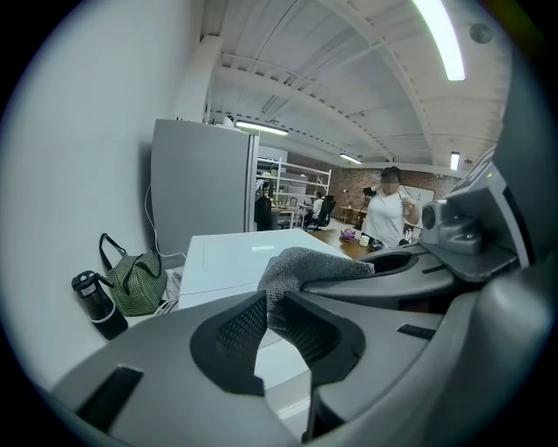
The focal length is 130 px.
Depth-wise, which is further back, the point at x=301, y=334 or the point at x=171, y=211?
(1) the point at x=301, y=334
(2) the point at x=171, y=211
2
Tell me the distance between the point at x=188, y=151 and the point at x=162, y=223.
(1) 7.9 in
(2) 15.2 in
2
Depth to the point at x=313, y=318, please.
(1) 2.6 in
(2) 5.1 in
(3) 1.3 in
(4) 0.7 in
1
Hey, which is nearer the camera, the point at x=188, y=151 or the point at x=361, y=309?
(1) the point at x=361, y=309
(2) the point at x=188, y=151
1
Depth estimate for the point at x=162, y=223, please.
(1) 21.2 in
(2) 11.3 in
1
